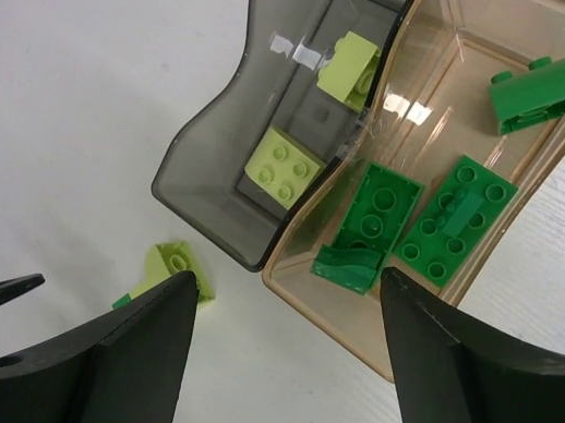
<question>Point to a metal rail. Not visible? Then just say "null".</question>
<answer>null</answer>
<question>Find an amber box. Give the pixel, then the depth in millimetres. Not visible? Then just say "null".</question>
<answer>(x=454, y=77), 225 millimeters</answer>
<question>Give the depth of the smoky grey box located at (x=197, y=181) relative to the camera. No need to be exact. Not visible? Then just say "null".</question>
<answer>Roughly 258 millimeters.</answer>
